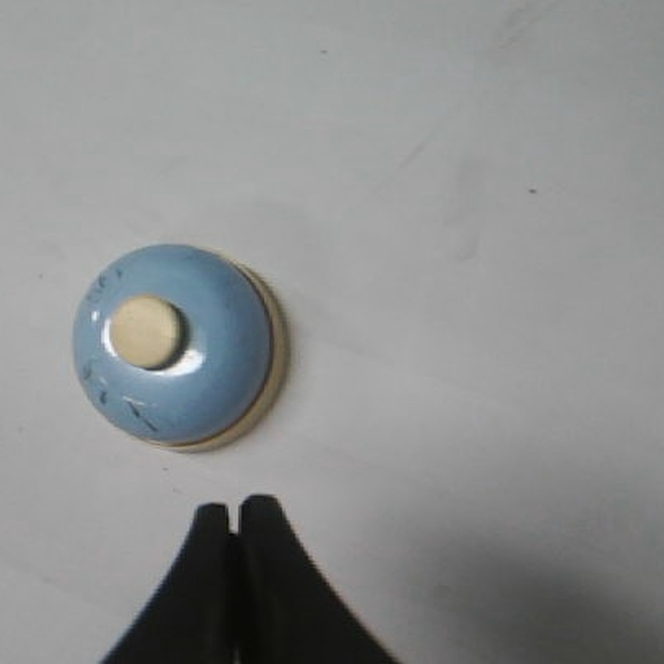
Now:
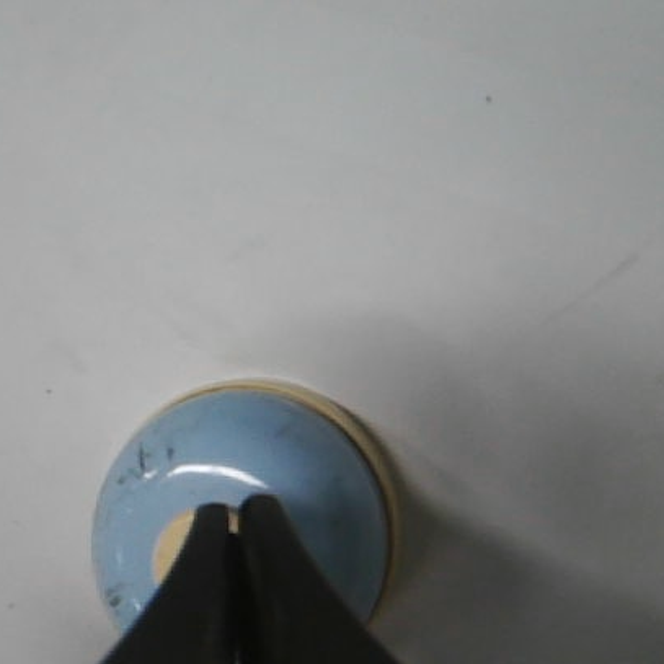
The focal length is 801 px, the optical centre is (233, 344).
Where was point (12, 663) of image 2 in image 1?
[21, 468]
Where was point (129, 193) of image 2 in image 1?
[91, 137]
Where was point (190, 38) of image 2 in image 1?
[128, 32]
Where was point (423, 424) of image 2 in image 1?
[295, 271]
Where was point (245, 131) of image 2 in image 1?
[168, 89]
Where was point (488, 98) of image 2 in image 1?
[326, 55]
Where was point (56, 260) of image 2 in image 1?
[42, 187]
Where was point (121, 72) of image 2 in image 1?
[83, 58]
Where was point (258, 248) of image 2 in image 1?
[181, 166]
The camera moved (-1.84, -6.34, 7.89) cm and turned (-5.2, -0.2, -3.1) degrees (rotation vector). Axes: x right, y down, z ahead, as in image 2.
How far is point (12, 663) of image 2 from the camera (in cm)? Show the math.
In image 1: (21, 468)
Lens distortion: small
Corrected for the turn = (21, 468) rotated by (5.2, 0.2, 3.1) degrees = (22, 383)
Shift in y = 383 - 663 = -280 px
Pixels from centre = 383 - 344 = 39 px
Depth = (focal length * move down - pixels from centre * move ahead) / shift = (801 * (-6.34) - 39 * 7.89) / (-280) = (-5078.34 - 307.71) / (-280) = -5386.05 / (-280) = 19.2 cm
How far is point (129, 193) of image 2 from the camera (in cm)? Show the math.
In image 1: (91, 137)
Lens distortion: small
Corrected for the turn = (91, 137) rotated by (5.2, 0.2, 3.1) degrees = (104, 50)
Shift in y = 50 - 193 = -143 px
Pixels from centre = 50 - 344 = -294 px
Depth = (focal length * move down - pixels from centre * move ahead) / shift = (801 * (-6.34) - (-294) * 7.89) / (-143) = (-5078.34 - (-2319.66)) / (-143) = -2758.68 / (-143) = 19.3 cm
